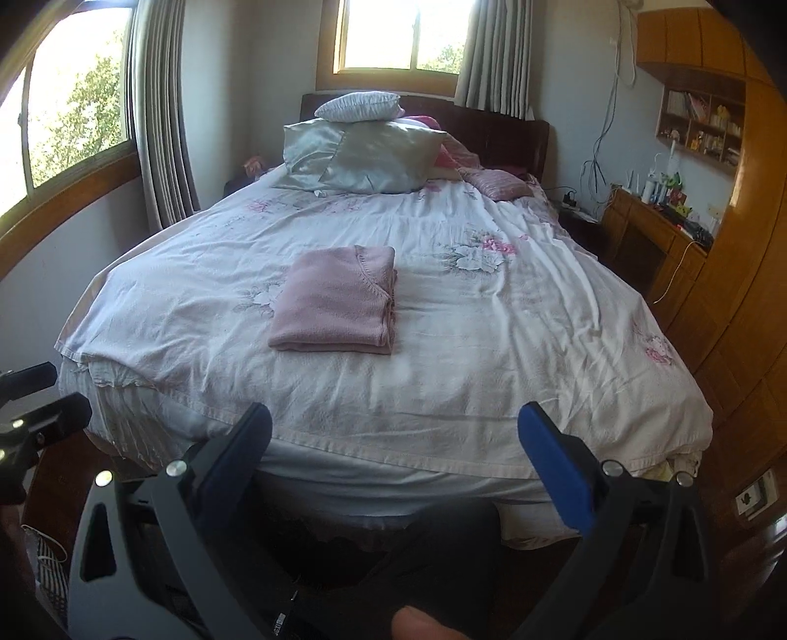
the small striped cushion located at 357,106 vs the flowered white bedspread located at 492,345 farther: small striped cushion
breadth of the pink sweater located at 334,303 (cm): 22.6
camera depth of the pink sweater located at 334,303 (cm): 53.1
